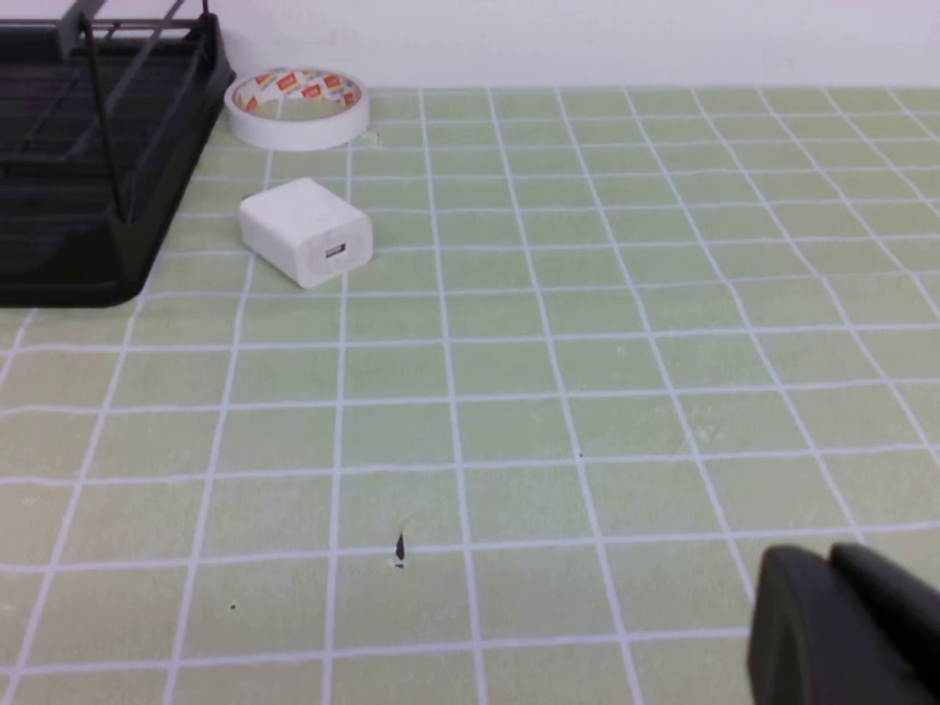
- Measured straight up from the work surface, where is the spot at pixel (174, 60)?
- 0.9 in.
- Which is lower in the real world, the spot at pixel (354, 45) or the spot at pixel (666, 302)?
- The spot at pixel (666, 302).
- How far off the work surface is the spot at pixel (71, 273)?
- 0.7 in.
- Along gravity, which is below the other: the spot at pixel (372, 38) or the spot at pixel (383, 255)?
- The spot at pixel (383, 255).
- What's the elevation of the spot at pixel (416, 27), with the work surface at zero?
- 1.4 in.
